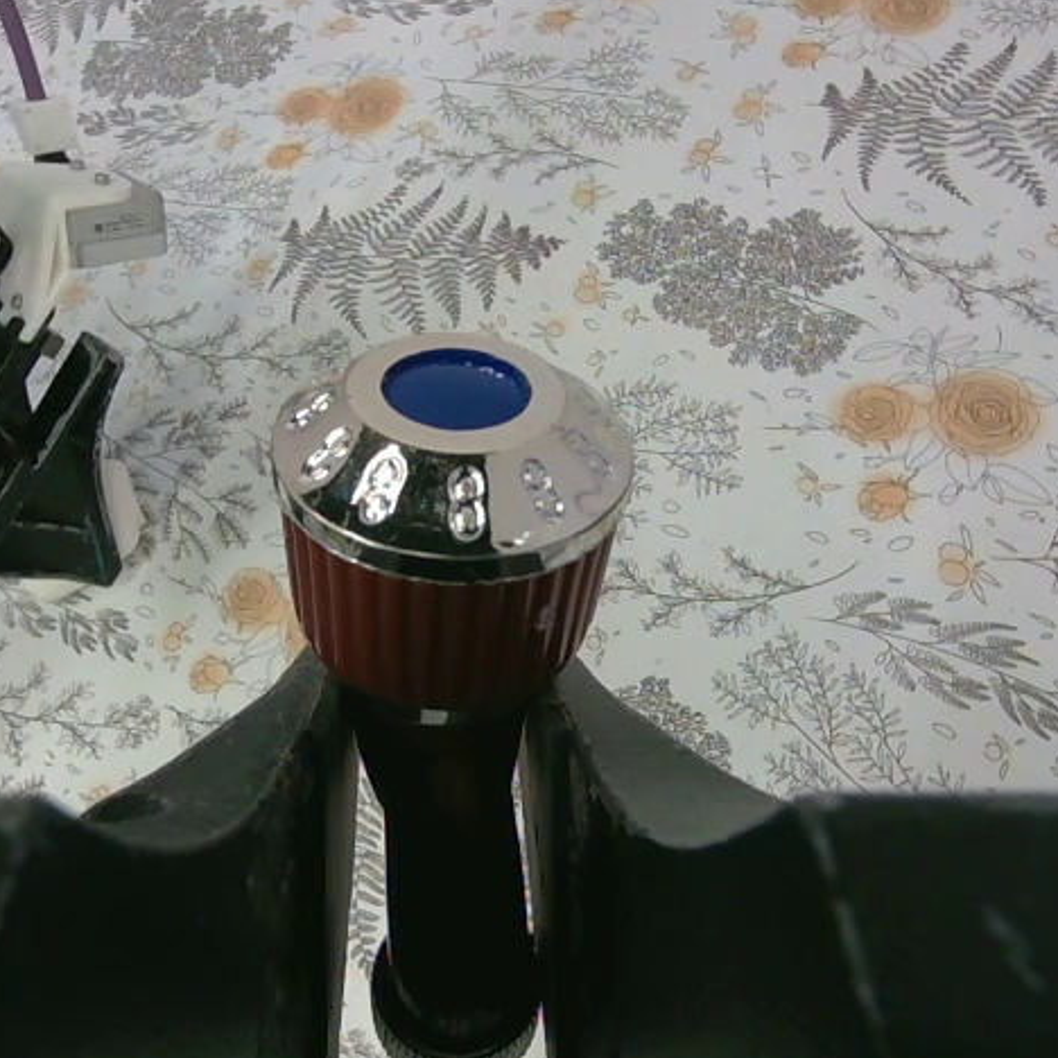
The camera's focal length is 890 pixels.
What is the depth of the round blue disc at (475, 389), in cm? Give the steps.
Physical span ≈ 1.6 cm
Opposite edges: (383, 389), (532, 389)
Apparent span = 532 - 383 = 149 px
Depth = focal length * physical span / apparent span = 890 * 1.6 / 149 = 9.6 cm
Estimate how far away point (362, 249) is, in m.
0.470
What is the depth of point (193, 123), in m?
0.542
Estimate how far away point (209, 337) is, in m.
0.472
